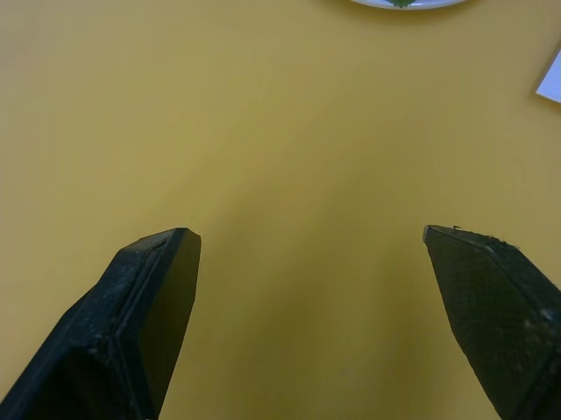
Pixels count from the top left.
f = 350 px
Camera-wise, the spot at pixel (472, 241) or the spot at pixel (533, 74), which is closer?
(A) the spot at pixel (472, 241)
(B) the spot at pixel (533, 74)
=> (A)
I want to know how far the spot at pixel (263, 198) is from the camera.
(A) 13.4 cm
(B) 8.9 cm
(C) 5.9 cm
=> (A)
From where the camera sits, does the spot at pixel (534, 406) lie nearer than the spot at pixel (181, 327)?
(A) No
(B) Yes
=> (B)
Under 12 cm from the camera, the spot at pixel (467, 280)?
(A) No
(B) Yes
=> (B)
